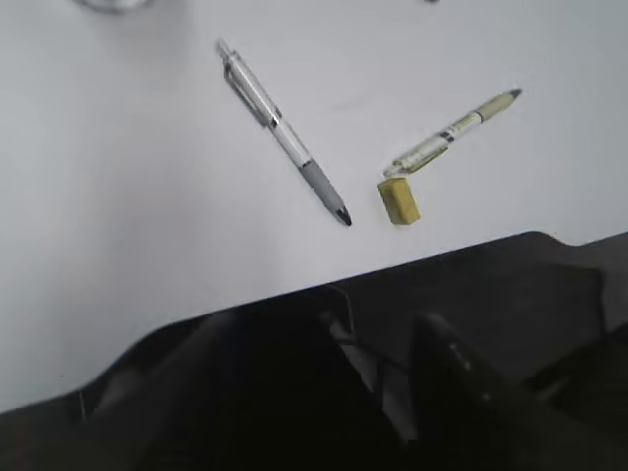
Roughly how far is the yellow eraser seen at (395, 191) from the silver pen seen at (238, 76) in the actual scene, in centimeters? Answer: 12.8 cm
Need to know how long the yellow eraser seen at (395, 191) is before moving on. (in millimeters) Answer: 34 mm
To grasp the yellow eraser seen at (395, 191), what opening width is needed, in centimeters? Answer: 2.0 cm
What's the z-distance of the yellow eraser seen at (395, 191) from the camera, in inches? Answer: 13.0 in
